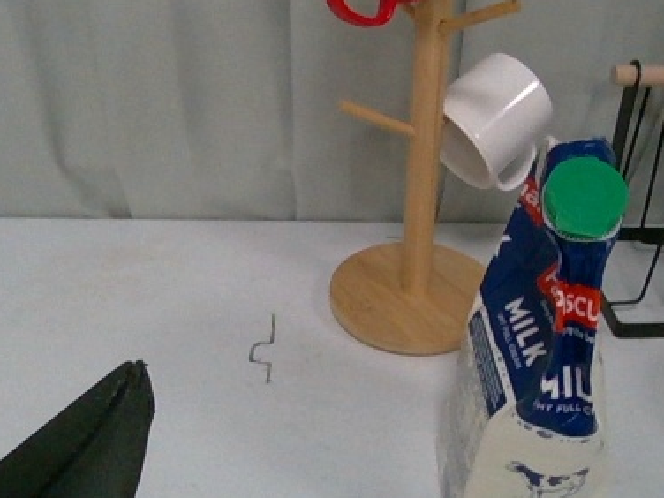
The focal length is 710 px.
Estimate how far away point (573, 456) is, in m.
0.293
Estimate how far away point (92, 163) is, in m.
0.583
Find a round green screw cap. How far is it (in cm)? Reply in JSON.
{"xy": [583, 193], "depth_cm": 26.6}
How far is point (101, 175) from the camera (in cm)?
59.2
